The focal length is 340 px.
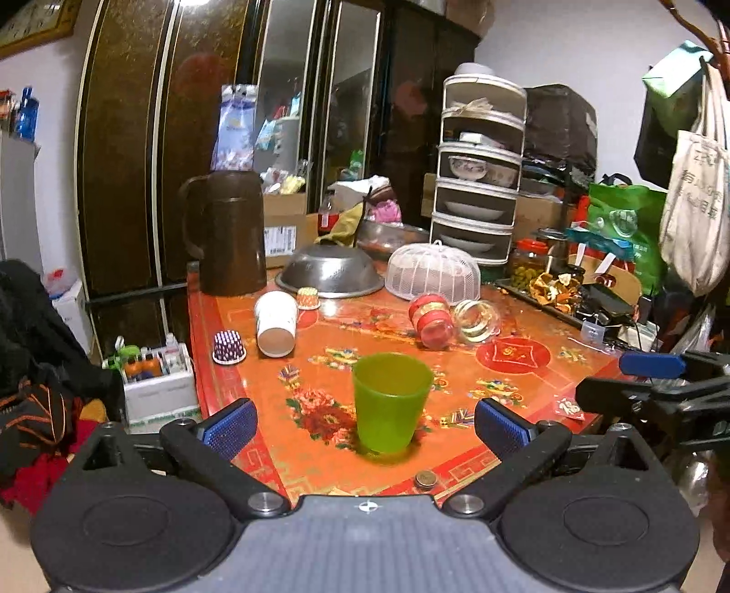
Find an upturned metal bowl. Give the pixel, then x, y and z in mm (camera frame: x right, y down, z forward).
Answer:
(331, 274), at (-71, -103, 709)

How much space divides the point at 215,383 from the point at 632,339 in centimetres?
79.6

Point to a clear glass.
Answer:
[477,321]

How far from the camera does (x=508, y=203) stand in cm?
81.3

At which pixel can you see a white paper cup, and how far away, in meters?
(275,329), 0.443 meters

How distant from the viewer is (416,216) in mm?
1680

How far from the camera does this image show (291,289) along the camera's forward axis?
70.7cm

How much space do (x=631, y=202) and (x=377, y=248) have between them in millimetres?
896

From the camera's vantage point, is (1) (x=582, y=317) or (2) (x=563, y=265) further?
(2) (x=563, y=265)

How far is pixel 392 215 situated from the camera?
93.5 centimetres

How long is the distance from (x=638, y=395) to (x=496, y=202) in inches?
31.58

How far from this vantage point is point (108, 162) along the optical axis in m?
0.825

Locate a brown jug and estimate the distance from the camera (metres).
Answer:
(226, 233), 0.625 metres

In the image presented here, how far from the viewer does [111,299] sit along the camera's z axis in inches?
40.24

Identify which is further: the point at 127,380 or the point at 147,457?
the point at 127,380

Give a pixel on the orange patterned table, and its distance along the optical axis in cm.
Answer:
(525, 365), 49.9 cm

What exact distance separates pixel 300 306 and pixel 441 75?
1549 millimetres

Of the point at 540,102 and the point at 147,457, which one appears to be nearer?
the point at 147,457

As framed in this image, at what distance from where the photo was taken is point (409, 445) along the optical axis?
33.4 centimetres

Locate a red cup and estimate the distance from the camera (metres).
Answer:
[431,319], 0.503 metres

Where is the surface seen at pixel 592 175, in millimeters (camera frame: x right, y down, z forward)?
(956, -621, 1100)

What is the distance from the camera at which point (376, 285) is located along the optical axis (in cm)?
76.3

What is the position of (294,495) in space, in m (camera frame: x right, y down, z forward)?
(-0.063, 0.151, 0.268)
